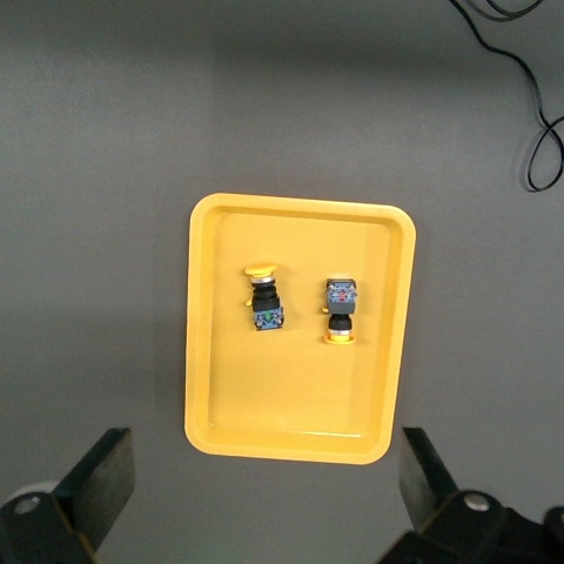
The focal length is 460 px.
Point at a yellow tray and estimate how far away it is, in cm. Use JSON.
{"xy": [280, 393], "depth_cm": 60.0}
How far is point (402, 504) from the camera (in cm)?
62.9
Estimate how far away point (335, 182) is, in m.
0.550
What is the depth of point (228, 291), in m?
0.575
